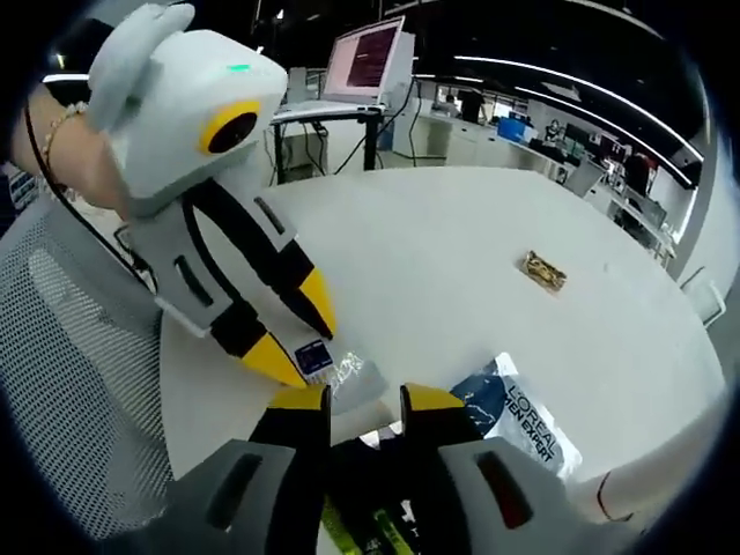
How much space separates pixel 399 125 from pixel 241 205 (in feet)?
12.179

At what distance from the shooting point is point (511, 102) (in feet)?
11.954

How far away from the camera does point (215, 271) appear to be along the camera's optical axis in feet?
0.335

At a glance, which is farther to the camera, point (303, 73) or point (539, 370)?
point (303, 73)

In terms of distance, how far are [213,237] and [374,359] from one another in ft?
0.811

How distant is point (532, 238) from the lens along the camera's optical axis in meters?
0.310

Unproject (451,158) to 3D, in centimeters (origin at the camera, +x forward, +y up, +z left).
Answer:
(252.9, 141.2, -100.3)

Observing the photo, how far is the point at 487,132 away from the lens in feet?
6.678

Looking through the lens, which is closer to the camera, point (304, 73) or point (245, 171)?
point (245, 171)

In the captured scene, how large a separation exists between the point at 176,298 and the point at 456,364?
173 millimetres

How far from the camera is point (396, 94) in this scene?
2.969 meters

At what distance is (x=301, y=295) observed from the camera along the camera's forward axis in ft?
0.479

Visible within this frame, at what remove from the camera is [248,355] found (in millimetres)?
107

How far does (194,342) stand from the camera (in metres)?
0.153

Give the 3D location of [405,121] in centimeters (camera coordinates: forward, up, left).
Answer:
(295.7, 223.6, -55.0)

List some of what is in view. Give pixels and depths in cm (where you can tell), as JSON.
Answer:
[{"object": "brown packet", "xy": [541, 271], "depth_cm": 24.7}, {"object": "sachet", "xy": [313, 357], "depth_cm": 15.7}, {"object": "monitor", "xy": [368, 58]}]

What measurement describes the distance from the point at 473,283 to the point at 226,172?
22.3cm

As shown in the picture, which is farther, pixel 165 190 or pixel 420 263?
pixel 420 263
